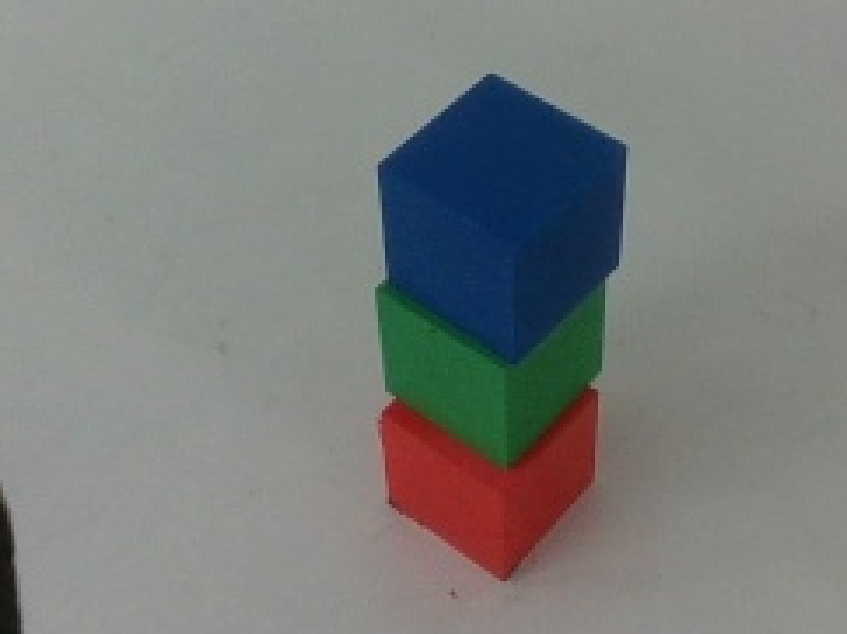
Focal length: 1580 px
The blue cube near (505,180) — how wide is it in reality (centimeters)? That'd be about 7.0 cm.
